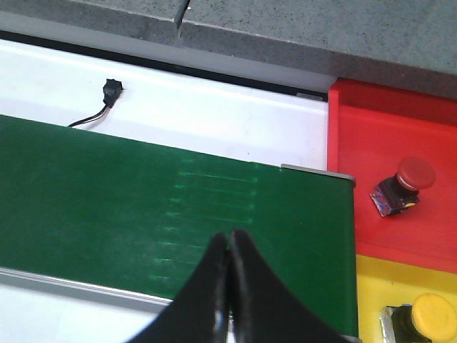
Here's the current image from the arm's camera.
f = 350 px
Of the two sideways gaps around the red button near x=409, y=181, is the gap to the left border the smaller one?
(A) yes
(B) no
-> B
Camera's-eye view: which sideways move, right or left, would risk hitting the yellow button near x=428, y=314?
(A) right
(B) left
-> A
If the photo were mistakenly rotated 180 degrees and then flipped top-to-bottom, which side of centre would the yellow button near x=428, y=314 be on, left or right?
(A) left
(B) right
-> A
